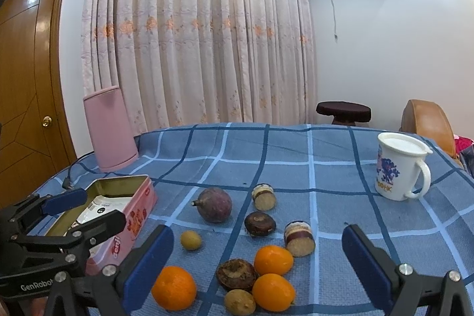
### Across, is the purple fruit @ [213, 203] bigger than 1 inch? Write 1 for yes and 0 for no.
1

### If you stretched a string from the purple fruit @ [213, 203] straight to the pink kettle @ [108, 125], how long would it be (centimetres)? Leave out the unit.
40.8

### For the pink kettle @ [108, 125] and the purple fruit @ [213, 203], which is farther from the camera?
pink kettle

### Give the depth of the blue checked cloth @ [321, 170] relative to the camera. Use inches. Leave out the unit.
15.4

